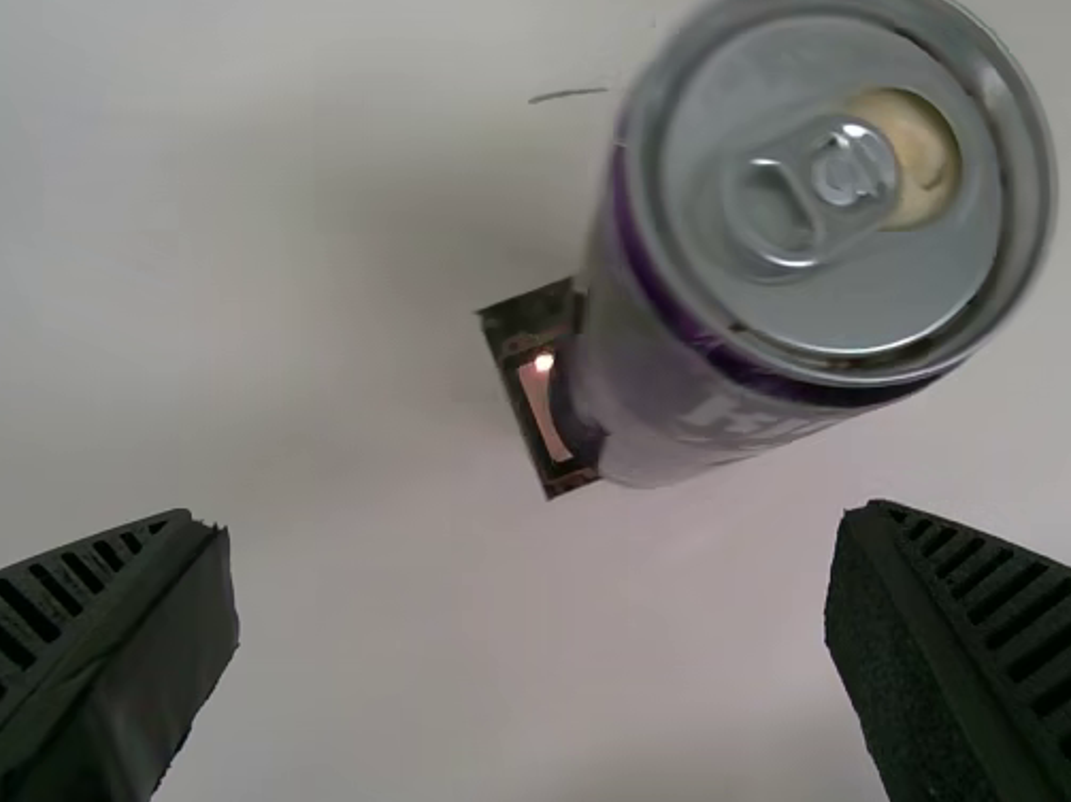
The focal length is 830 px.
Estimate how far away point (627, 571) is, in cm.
24.9
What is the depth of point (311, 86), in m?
0.25
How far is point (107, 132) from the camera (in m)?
0.24
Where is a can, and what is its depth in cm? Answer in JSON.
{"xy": [822, 224], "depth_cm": 10.3}
